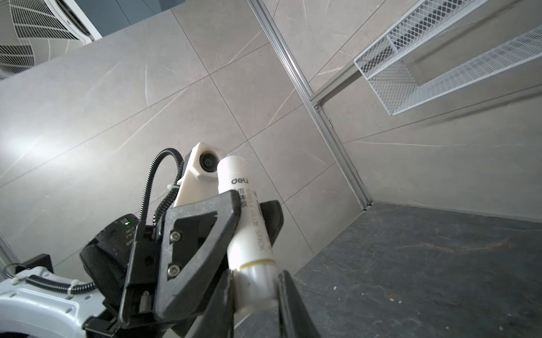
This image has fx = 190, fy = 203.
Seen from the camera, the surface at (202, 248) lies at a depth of 4.1 inches.
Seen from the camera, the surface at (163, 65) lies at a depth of 25.1 inches.
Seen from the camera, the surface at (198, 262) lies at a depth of 4.0 inches.
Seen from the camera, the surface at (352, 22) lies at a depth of 19.4 inches.
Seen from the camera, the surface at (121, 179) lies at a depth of 22.7 inches.
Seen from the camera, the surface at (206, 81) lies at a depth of 26.5 inches.
